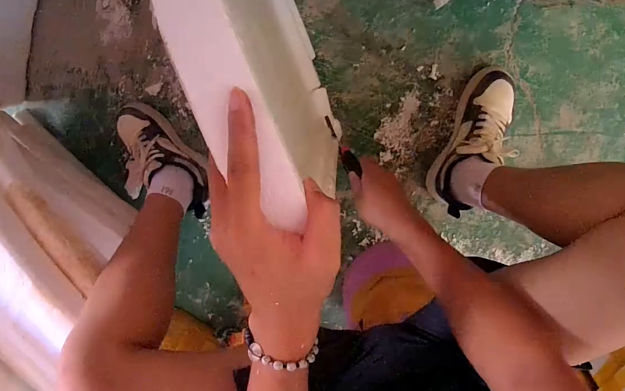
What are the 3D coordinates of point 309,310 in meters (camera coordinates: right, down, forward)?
(-0.002, 0.085, 0.248)

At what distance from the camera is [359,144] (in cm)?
66.1

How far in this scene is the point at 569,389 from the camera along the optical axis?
0.673 ft

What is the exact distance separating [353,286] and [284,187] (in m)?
0.56

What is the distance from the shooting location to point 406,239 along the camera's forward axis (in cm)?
42.2

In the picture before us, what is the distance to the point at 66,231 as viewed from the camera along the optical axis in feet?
1.51

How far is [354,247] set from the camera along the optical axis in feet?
2.46

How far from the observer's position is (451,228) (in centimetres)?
70.2

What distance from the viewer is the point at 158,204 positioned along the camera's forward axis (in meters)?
0.53

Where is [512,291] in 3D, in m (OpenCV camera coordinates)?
(0.214, 0.098, 0.318)

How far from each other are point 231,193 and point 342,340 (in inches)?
12.68

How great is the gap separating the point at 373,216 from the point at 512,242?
445 millimetres

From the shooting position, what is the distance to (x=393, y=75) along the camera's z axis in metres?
0.60

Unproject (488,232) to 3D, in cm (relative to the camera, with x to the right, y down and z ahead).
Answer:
(38.7, 7.4, 69.4)

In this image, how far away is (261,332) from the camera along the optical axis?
27.1 centimetres
